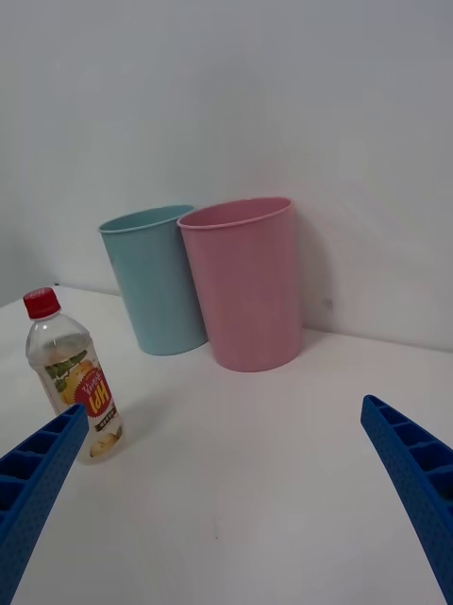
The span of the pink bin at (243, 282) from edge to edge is 5.9 in.
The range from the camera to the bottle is 15.7 in.
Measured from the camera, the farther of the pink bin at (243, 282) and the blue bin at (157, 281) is the blue bin.
